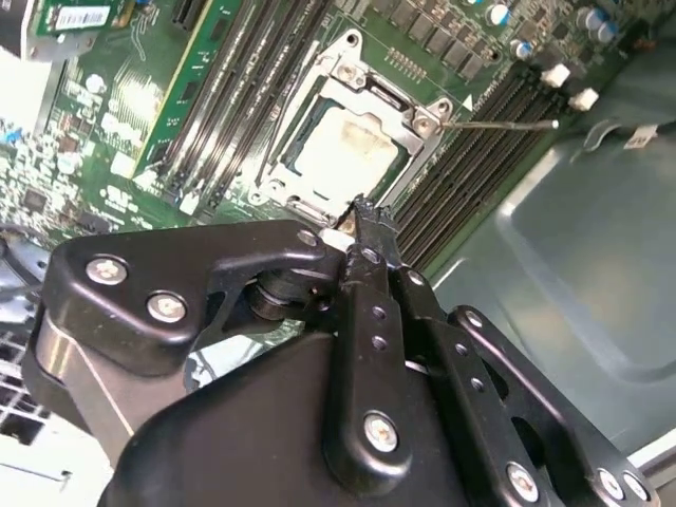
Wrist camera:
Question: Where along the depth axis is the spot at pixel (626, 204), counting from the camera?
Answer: 17.3cm from the camera.

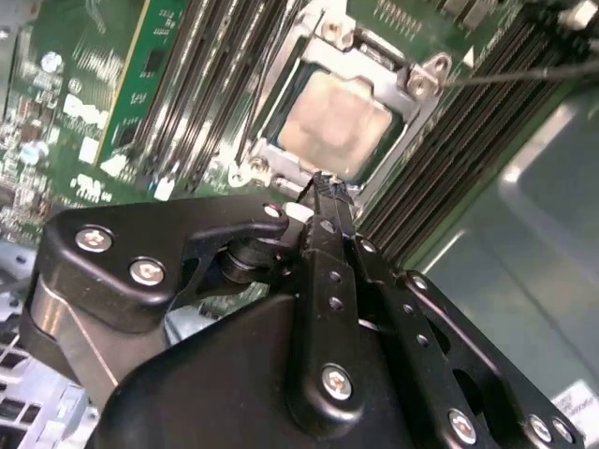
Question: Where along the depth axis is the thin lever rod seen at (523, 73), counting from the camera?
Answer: 16.7cm from the camera.

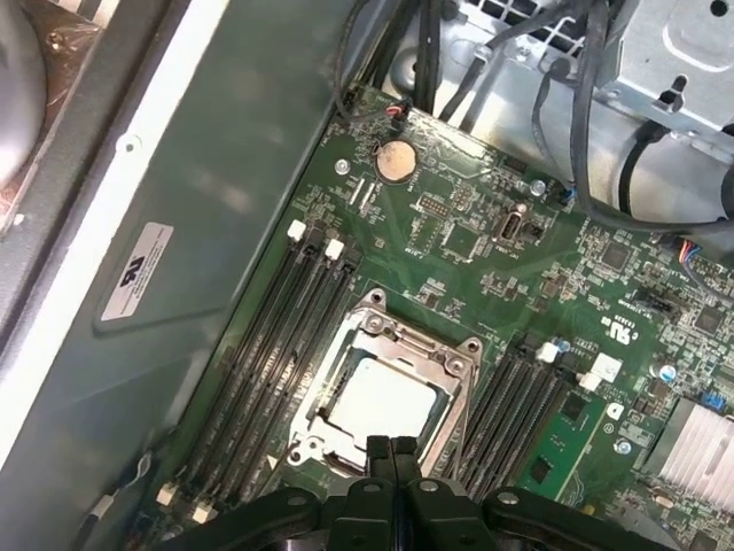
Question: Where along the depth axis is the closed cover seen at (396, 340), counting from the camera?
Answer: 23.0cm from the camera.

